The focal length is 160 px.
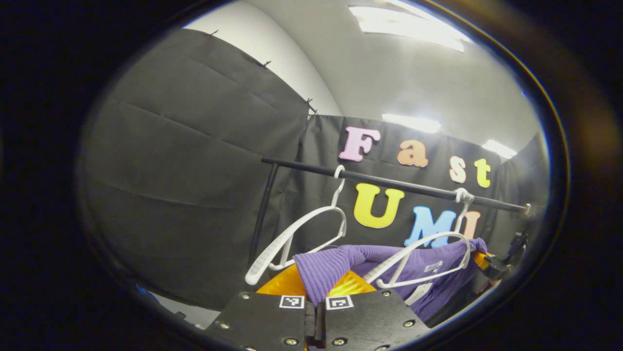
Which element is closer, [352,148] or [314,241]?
[314,241]

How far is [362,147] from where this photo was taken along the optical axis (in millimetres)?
1247

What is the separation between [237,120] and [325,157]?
0.78 m

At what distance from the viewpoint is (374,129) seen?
1275 millimetres

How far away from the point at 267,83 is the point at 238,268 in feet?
5.33

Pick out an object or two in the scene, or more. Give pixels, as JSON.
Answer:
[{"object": "white hanger", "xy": [424, 253]}, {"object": "purple garment", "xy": [429, 273]}, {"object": "black rail", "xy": [389, 182]}]

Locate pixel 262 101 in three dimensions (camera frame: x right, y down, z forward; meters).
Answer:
(-0.369, -0.653, 1.005)

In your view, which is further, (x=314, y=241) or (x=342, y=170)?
(x=314, y=241)

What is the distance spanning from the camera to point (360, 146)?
4.109ft

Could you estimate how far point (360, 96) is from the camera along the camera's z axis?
2858mm

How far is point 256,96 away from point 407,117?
3.34 m

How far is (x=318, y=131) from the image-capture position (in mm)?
1433

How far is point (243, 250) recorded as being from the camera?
877 millimetres

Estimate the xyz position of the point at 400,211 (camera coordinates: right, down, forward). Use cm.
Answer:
(62.0, 26.2, 92.3)

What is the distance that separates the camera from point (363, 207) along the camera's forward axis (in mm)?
1033

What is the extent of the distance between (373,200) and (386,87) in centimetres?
271.2

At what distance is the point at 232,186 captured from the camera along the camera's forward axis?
84.3cm

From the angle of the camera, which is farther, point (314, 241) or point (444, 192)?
point (314, 241)
